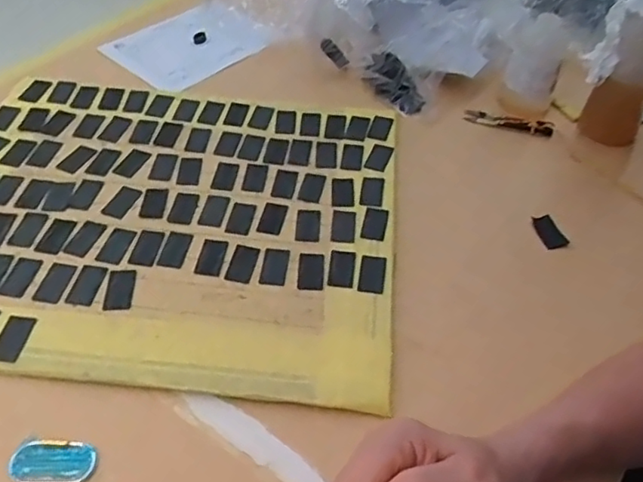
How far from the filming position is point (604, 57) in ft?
1.978

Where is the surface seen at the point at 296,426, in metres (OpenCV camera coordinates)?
(-0.019, 0.139, 0.448)

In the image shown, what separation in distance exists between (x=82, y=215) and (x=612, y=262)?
51.3cm

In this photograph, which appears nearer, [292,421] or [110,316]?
[292,421]

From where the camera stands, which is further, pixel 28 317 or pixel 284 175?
pixel 284 175

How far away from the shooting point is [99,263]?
1.778 feet

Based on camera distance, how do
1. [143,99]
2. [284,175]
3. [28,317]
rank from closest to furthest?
[28,317], [284,175], [143,99]

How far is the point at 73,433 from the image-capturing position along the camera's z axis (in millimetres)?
442

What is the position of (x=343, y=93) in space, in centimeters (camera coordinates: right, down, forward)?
(2.8, -18.9, 75.4)

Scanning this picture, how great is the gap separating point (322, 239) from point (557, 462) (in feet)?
0.946

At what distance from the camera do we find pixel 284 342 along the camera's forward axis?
1.601ft

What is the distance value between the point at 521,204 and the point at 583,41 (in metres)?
0.318

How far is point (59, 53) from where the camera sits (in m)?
0.784

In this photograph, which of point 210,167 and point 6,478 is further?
point 210,167

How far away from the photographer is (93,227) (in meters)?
0.572

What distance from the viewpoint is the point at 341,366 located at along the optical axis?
0.470 m

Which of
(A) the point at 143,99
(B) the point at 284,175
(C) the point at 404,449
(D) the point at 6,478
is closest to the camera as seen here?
(C) the point at 404,449

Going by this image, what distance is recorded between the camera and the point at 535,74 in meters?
0.649

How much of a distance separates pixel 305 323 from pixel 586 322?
0.833 feet

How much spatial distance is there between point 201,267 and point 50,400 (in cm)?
16.2

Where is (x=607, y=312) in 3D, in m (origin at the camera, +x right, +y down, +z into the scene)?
(0.256, 0.064, 0.529)

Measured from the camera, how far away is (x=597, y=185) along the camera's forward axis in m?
0.625

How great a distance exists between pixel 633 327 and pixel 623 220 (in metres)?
0.122
